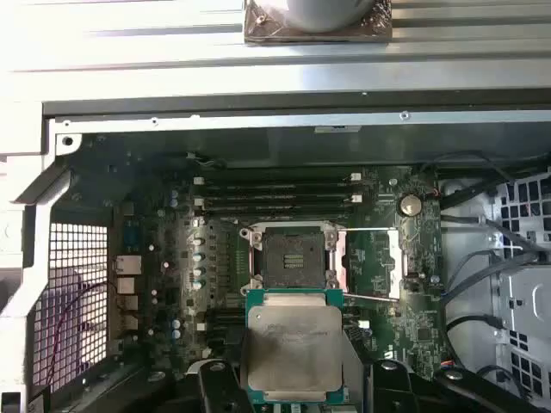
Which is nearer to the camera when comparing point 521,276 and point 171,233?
point 521,276

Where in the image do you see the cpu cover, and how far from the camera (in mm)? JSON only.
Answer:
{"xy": [373, 257], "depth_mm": 327}

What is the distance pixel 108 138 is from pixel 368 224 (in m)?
0.235

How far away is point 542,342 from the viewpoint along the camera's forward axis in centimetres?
28.4

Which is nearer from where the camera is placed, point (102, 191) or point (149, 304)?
point (102, 191)

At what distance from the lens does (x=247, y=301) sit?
0.160m

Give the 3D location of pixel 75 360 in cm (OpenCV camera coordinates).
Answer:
(-14.4, 11.0, 24.6)

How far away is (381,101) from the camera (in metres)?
0.186

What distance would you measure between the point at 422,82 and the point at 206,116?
0.271 meters

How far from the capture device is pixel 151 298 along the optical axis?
0.327 metres

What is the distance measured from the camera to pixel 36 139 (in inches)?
7.48

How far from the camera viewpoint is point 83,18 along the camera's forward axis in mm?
376

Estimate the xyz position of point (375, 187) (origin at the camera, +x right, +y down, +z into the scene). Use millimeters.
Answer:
(100, -23, 333)

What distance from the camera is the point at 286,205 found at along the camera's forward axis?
332 millimetres

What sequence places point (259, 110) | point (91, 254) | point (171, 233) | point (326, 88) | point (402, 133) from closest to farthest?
point (259, 110), point (402, 133), point (91, 254), point (171, 233), point (326, 88)

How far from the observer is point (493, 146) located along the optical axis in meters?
0.276

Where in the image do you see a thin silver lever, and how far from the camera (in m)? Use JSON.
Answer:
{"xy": [371, 298], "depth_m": 0.324}

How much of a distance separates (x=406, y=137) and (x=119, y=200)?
0.231 metres

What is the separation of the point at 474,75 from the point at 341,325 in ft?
1.097
